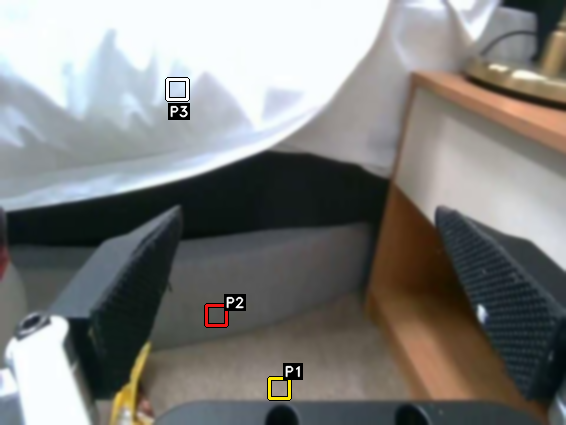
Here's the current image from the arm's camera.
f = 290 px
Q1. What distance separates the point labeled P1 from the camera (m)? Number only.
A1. 0.571

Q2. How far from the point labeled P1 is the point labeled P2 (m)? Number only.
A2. 0.172

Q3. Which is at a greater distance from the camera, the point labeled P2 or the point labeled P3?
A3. point labeled P2

